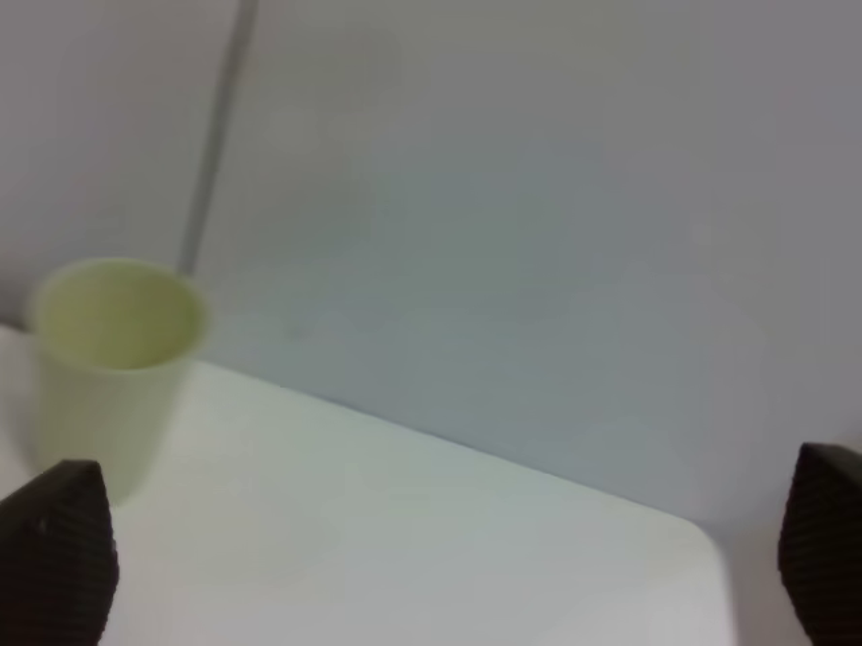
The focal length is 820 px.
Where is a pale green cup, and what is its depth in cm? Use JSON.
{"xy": [117, 323], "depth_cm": 38.4}
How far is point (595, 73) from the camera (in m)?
0.360
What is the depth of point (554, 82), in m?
0.364
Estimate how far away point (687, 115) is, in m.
0.367
